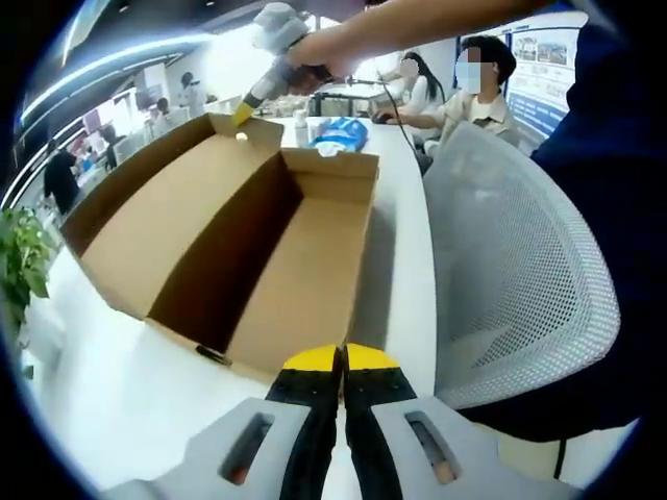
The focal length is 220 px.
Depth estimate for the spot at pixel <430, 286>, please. Close to 0.242 m.
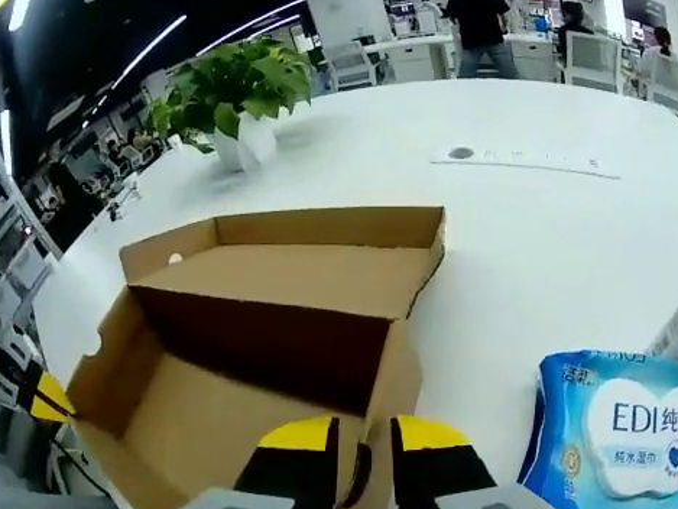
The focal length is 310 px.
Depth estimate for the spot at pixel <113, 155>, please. Close to 4.704 m.
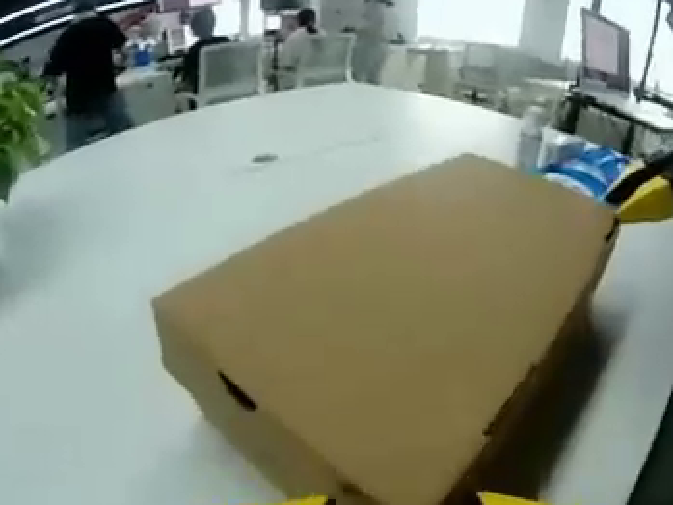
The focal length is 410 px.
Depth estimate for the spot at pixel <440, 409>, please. Close to 0.133 m.
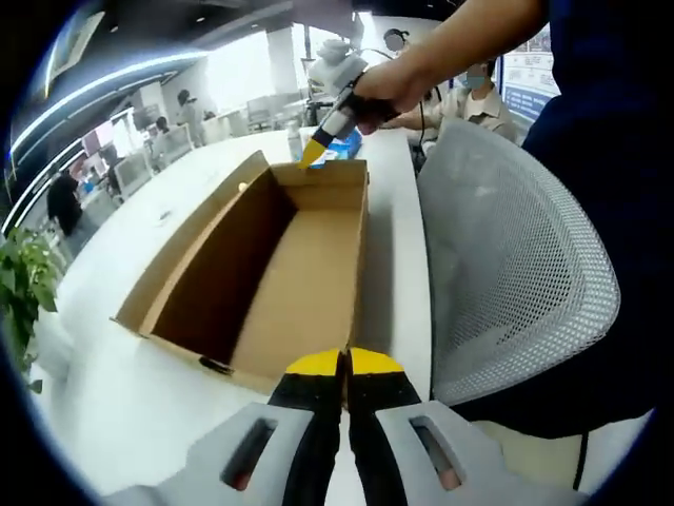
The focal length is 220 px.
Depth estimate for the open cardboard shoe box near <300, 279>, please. Close to 0.257 m.
